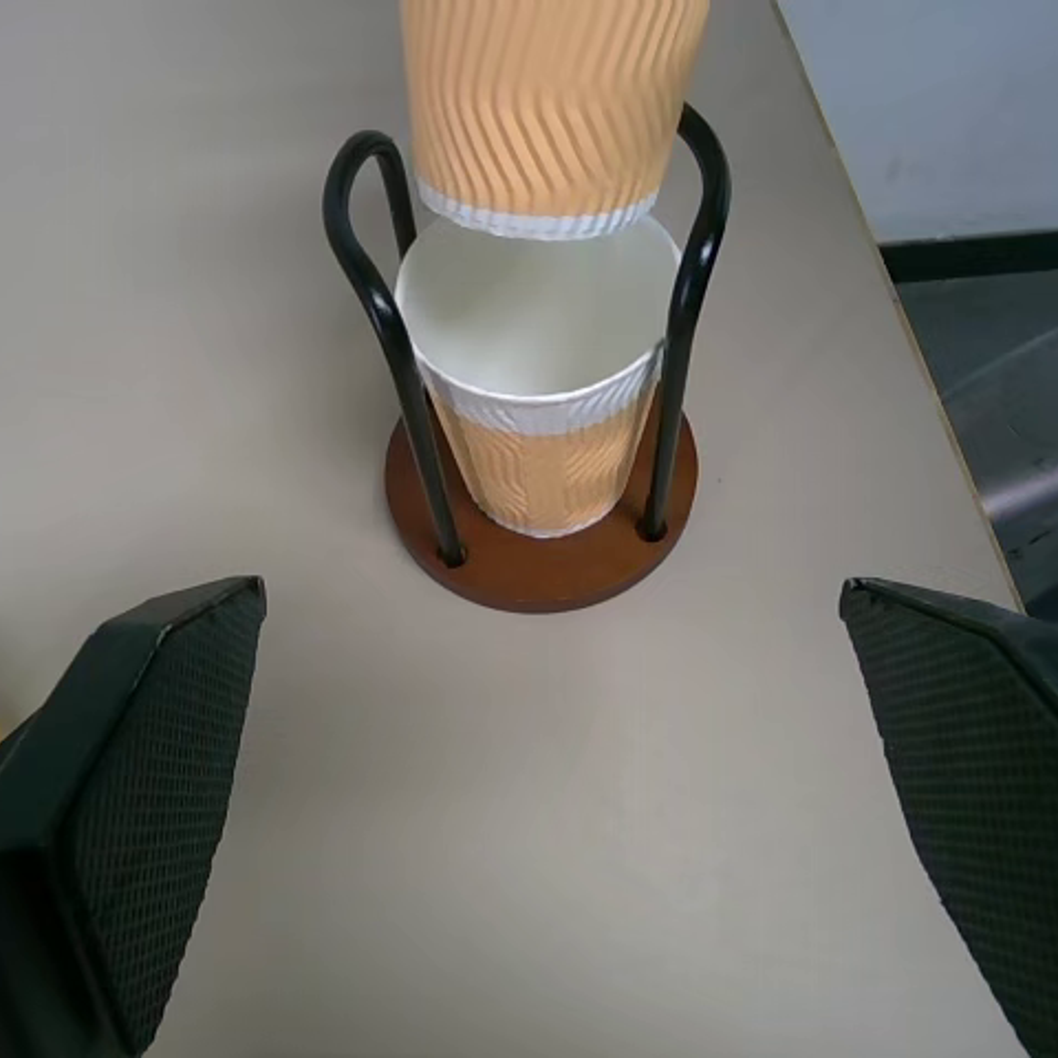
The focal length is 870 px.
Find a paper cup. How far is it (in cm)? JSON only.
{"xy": [545, 100], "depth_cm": 14.8}
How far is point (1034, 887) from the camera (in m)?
0.069
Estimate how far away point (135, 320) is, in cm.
35.3
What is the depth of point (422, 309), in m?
0.225
